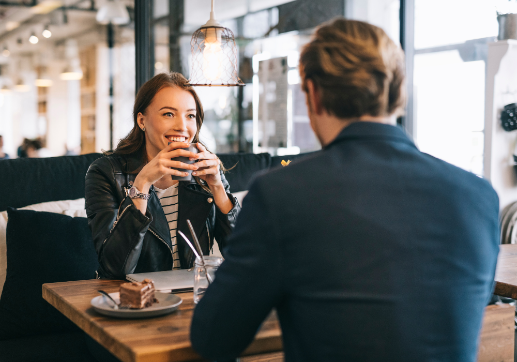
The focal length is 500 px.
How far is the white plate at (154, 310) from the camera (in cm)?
105.1
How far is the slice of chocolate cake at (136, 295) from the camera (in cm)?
106.1
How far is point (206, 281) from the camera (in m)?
1.146
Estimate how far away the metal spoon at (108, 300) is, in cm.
109.5
